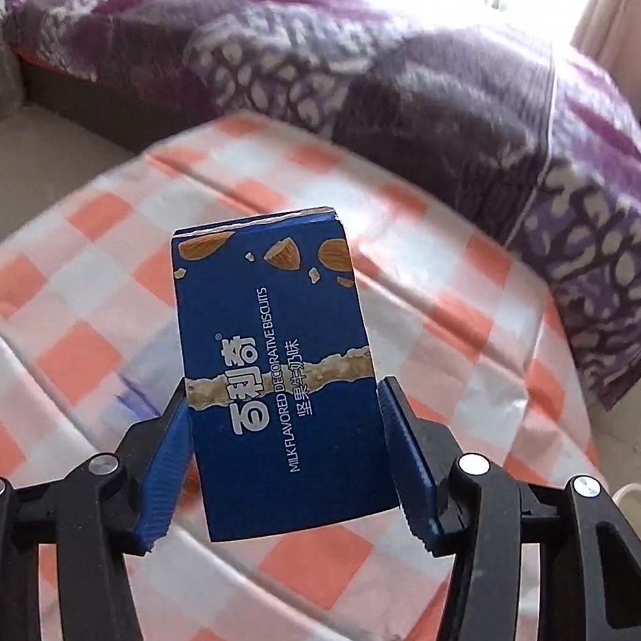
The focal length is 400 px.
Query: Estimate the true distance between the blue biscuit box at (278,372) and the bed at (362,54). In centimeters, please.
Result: 52.7 centimeters.
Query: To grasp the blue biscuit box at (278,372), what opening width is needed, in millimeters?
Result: 55 millimeters.
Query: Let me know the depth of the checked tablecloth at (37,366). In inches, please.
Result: 10.6 inches.
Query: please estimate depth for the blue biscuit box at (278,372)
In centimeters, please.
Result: 11.2 centimeters.
